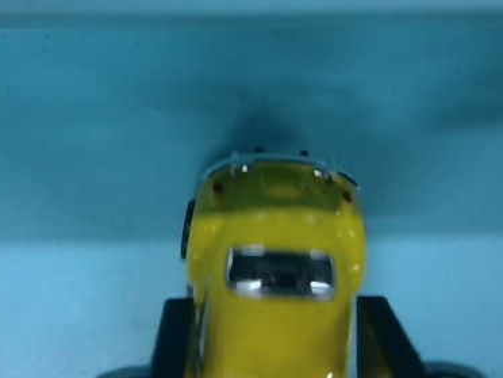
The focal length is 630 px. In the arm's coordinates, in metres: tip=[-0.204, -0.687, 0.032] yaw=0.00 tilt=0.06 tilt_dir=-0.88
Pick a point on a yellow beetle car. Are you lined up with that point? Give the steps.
Yellow beetle car: pixel (272, 245)
Spot straight below the gripper: (276, 338)
Gap right in the image ≈ -0.002 m
Gap up in the image ≈ 0.028 m
Image right, in the arm's axes = (cos(yaw), sin(yaw)) = (cos(0.00), sin(0.00)) = (1.000, 0.000)
Image up, in the arm's axes = (-sin(yaw), cos(yaw)) = (0.000, 1.000)
Move = gap right × image right + gap up × image up = -0.002 × (1.000, 0.000) + 0.028 × (0.000, 1.000) = (-0.002, 0.028) m
New position = tip + move = (-0.204, -0.687) + (-0.002, 0.028) = (-0.206, -0.659) m
Distance to move = √((-0.002)² + 0.028²) = 0.028 m
Lined up (within 0.02 m)? 0.028 ≥ 0.02, so no
